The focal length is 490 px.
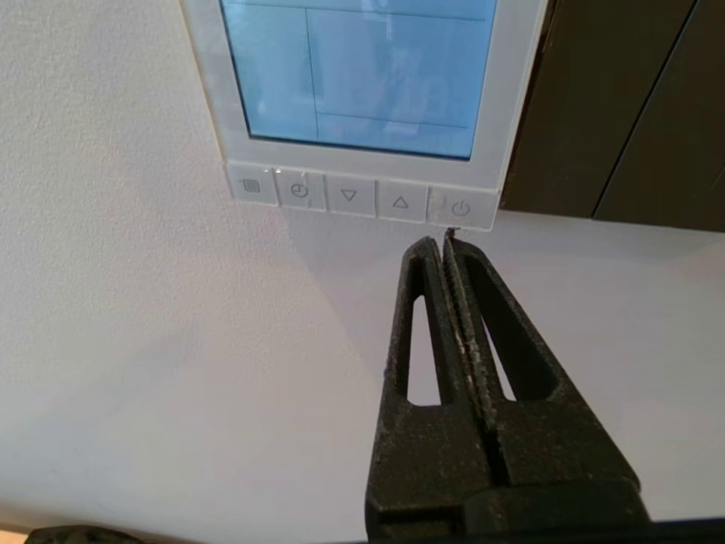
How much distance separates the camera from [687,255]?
0.165 metres

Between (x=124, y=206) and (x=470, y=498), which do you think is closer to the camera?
(x=470, y=498)

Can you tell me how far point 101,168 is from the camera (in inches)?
7.32

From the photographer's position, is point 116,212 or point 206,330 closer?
point 116,212

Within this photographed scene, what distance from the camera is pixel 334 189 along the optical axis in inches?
5.96

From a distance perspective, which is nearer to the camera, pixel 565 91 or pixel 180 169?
pixel 565 91

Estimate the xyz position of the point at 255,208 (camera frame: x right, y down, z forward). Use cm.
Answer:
(-4.1, -2.4, 18.7)

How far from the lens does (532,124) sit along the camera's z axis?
130 millimetres

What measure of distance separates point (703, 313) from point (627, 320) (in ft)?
0.088

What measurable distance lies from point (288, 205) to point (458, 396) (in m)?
0.095

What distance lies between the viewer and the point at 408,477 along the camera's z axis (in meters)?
0.073

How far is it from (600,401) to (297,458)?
0.196 meters

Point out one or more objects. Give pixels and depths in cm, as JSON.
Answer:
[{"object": "power sign", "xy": [462, 209], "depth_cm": 14.7}, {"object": "dark brown wooden board", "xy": [675, 106], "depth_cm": 11.9}]

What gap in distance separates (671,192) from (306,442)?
0.253 m

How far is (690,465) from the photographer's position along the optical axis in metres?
0.263

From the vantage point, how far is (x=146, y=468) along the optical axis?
14.83 inches

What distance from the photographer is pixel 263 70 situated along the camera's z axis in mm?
128

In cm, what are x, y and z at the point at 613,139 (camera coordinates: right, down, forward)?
(6.8, -3.6, 12.9)
